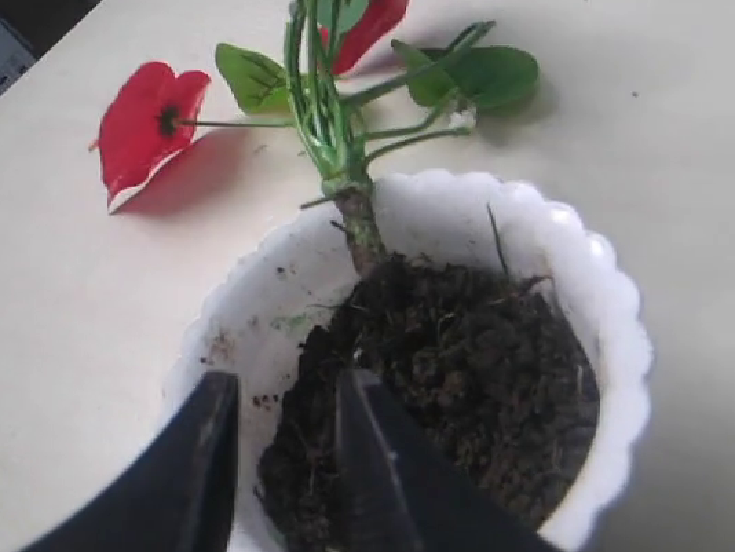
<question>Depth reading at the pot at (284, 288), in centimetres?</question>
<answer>Maybe 22 cm.</answer>
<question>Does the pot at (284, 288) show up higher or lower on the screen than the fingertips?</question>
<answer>In the camera image, the pot at (284, 288) appears higher than the fingertips.</answer>
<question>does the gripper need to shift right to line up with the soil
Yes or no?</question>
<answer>yes</answer>
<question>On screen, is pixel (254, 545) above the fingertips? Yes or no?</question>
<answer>No.</answer>
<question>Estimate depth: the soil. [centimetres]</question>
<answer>Its depth is about 17 cm.</answer>
